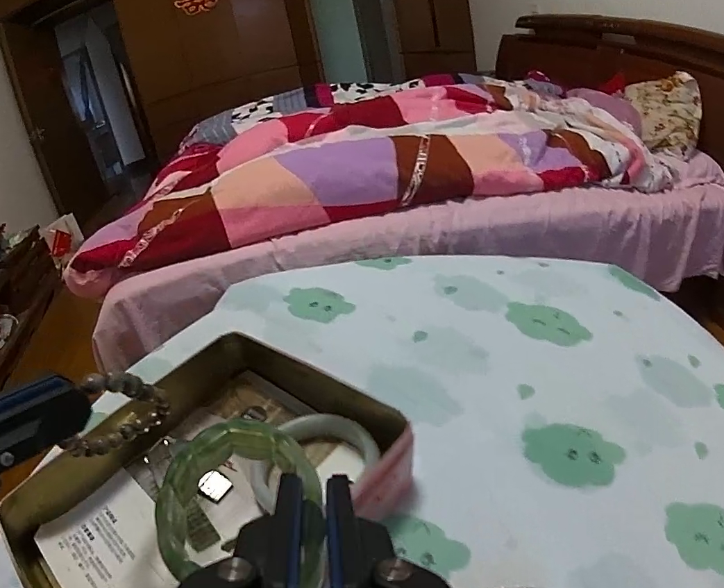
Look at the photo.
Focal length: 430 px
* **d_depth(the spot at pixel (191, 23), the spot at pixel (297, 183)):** 1.619 m
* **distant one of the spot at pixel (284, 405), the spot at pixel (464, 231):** the spot at pixel (464, 231)
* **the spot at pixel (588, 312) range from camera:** 0.318 m
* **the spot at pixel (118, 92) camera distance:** 3.869 m
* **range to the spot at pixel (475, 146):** 0.997 m
